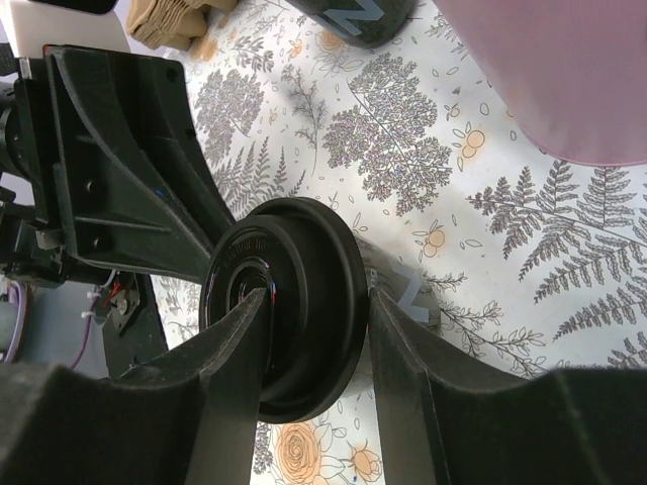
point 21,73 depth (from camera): 17.3cm.
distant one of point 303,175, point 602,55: Point 303,175.
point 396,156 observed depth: 25.9cm.
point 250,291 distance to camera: 15.0cm.
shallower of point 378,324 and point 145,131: Point 378,324.
